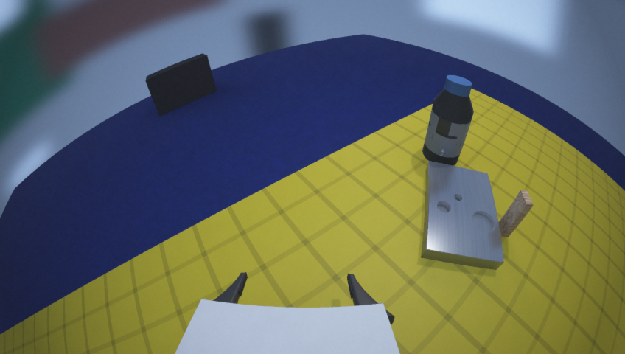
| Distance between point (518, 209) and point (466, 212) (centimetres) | 5.4 |
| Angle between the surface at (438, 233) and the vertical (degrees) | 90 |
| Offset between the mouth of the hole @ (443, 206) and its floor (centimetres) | 0.5 |
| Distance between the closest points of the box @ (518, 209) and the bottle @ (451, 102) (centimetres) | 9.3 |
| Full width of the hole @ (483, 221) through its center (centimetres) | 2.6 |
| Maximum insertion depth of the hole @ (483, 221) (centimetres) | 0.4 |
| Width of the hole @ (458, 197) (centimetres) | 0.9 |
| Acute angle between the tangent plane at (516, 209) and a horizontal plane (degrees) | 90 |
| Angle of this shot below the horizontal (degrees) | 43 |
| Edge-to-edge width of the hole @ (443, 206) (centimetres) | 1.4 |
